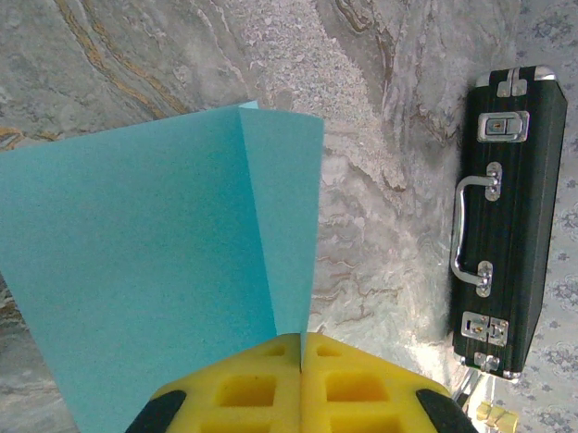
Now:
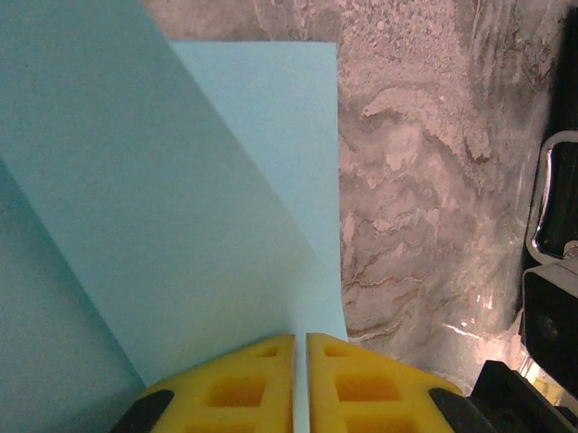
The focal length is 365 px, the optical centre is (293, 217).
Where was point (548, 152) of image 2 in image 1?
[461, 192]
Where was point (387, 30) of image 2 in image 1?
[320, 101]
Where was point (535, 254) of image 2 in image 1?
[458, 273]
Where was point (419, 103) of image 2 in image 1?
[344, 144]
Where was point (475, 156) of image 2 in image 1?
[392, 186]
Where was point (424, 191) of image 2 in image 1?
[351, 202]
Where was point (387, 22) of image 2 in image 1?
[320, 97]
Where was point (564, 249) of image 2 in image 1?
[478, 267]
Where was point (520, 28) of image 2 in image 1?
[422, 102]
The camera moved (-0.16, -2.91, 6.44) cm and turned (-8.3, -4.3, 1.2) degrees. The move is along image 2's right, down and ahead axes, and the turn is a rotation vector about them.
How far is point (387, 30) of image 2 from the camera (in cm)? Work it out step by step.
Match in image 1: (320, 101)
Lens distortion: small
With the camera's turn undone = (320, 101) rotated by (8.3, 4.3, -1.2) degrees = (347, 37)
Disparity in x = 347 − 387 = -40 px
Pixels from centre = 347 − 293 = 54 px
Depth = (focal length × move right − pixels from centre × move ahead) / disparity = (365 × (-0.16) − 54 × 6.44) / (-40) = (-58.4 − 347.76) / (-40) = -406.16 / (-40) = 10.2 cm
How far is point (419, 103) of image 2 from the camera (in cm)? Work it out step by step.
Match in image 1: (344, 144)
Lens distortion: small
With the camera's turn undone = (344, 144) rotated by (8.3, 4.3, -1.2) degrees = (373, 84)
Disparity in x = 373 − 419 = -46 px
Pixels from centre = 373 − 293 = 80 px
Depth = (focal length × move right − pixels from centre × move ahead) / disparity = (365 × (-0.16) − 80 × 6.44) / (-46) = (-58.4 − 515.2) / (-46) = -573.6 / (-46) = 12.5 cm
